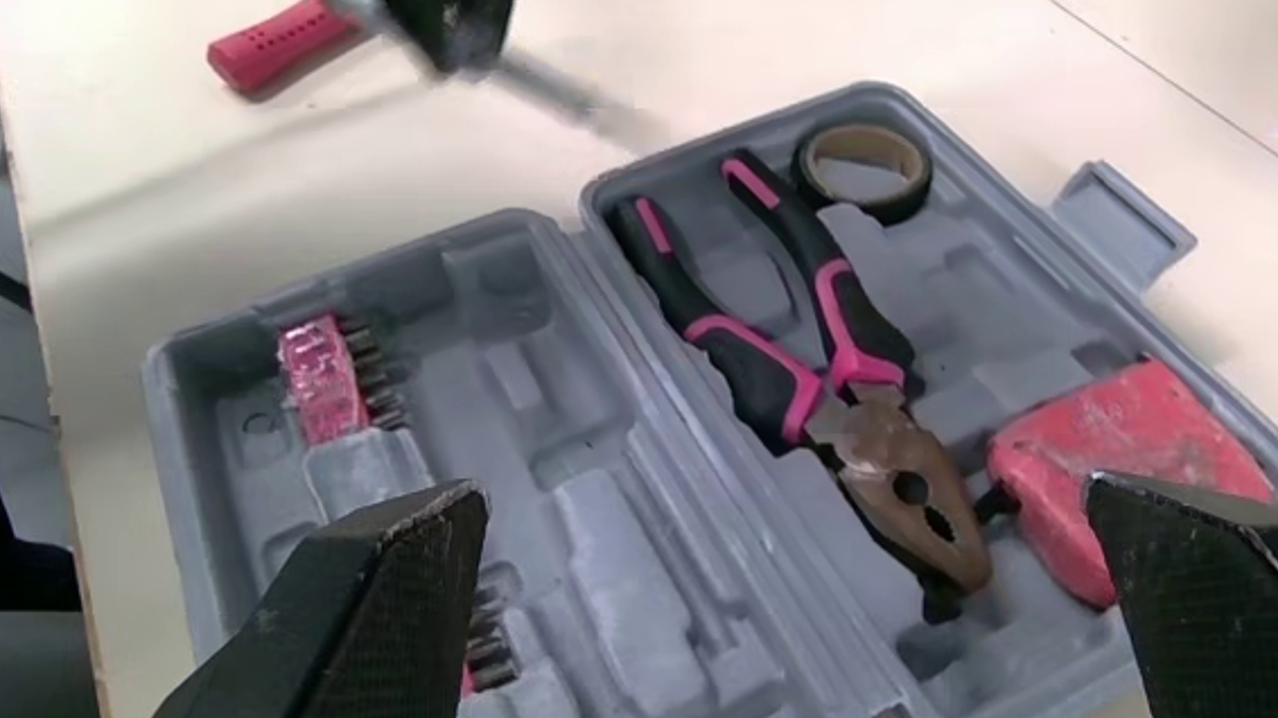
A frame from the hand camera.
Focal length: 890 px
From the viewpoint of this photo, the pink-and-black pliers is 214 mm away.
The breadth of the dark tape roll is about 43 mm.
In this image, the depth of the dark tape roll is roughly 288 mm.
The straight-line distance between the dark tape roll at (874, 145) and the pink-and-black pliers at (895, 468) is 128 mm.
